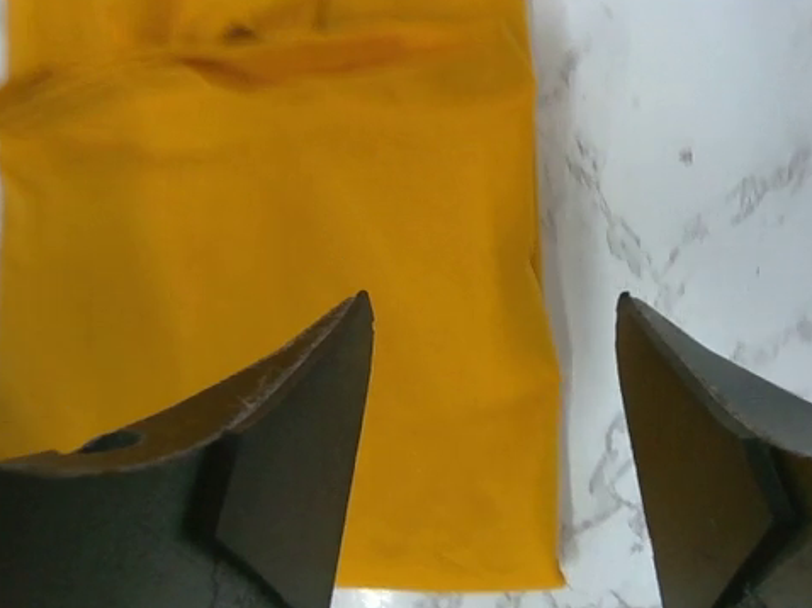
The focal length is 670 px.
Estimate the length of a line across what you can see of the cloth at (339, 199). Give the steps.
Actual size ≈ 21.2 cm
Edges: (3, 203), (534, 198)
Size in pixels = sqrt((534 - 3)^2 + (203 - 198)^2) = 531 px
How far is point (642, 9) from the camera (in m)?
0.253
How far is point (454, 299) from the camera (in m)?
0.241
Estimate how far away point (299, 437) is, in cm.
9.4
